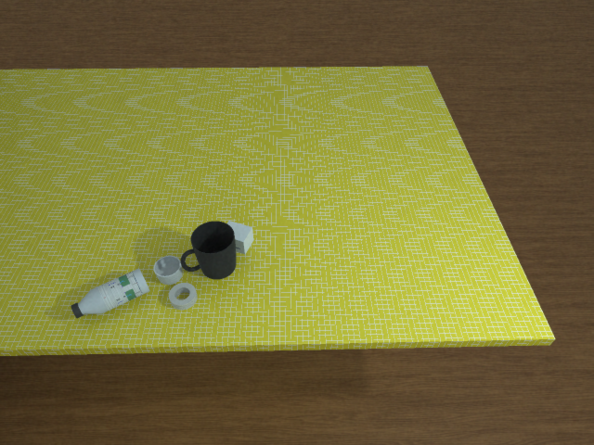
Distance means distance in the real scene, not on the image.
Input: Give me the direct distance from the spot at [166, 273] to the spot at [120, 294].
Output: roughly 114 millimeters
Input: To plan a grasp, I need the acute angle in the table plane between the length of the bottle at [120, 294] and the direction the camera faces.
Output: roughly 57°
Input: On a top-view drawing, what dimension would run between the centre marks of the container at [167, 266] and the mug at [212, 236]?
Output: roughly 110 millimeters
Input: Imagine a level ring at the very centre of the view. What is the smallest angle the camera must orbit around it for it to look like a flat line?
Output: roughly 47°
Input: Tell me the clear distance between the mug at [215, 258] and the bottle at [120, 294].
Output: roughly 80 millimeters
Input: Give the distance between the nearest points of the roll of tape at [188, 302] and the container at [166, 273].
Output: roughly 17 millimeters
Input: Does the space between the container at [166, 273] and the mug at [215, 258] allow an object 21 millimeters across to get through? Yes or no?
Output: no
